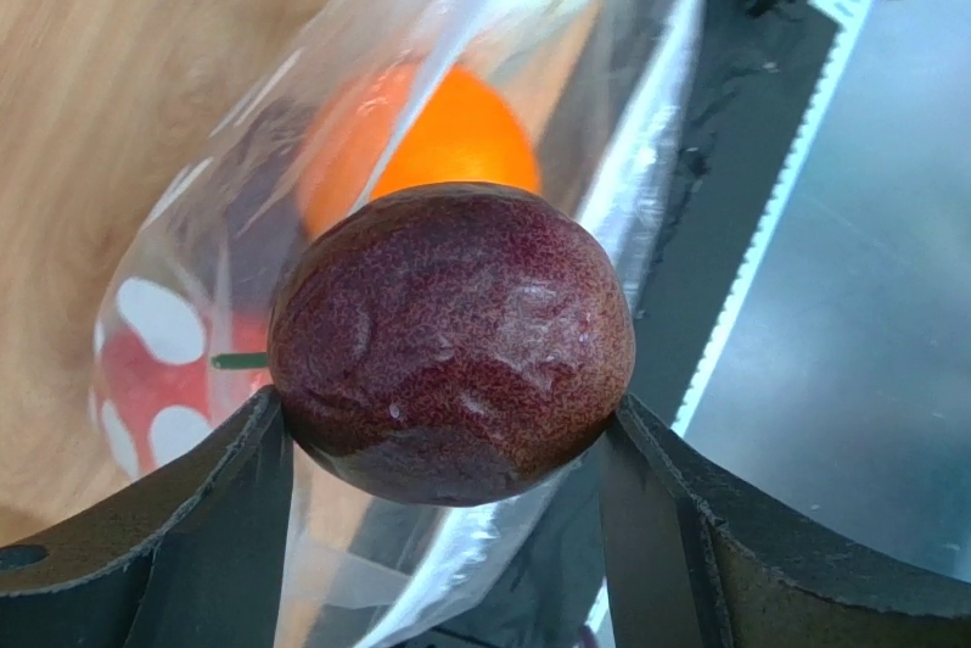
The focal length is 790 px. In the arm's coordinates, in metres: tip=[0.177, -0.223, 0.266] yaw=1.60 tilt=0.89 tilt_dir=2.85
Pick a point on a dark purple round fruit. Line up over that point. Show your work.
Dark purple round fruit: at (452, 344)
Going straight down, the gripper lands at: (451, 411)
Offset right in the picture ≈ -0.010 m
Offset up in the picture ≈ 0.015 m
Picture right, in the arm's axes = (cos(yaw), sin(yaw)) = (cos(1.60), sin(1.60)) = (-0.029, 1.000)
Picture up, in the arm's axes = (-sin(yaw), cos(yaw)) = (-1.000, -0.029)
Move = offset right · picture right + offset up · picture up = -0.010 · (-0.029, 1.000) + 0.015 · (-1.000, -0.029) = (-0.015, -0.010) m
Goal = tip + move = (0.177, -0.223) + (-0.015, -0.010) = (0.162, -0.233) m
Length of the move = √((-0.015)² + (-0.010)²) = 0.018 m
Lined up already (within 0.02 m)? 0.018 < 0.02, so yes
